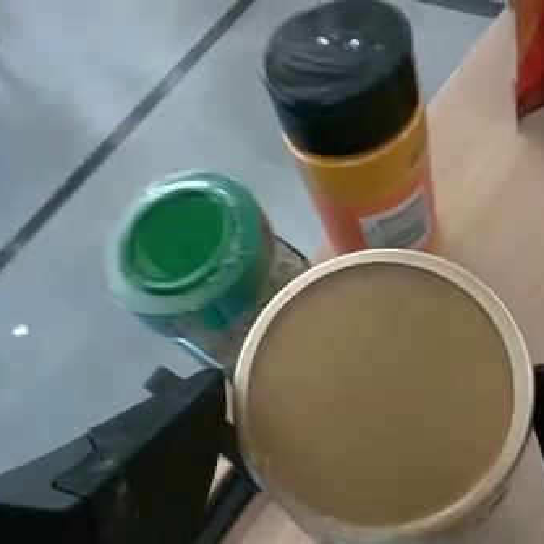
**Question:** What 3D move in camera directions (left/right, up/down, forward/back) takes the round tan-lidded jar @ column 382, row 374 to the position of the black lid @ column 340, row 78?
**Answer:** 0.3 in left, 2.9 in up and 1.7 in forward

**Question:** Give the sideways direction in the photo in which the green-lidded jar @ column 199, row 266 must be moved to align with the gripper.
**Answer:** Right

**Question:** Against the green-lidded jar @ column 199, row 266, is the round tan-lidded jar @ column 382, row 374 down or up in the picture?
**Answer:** Down

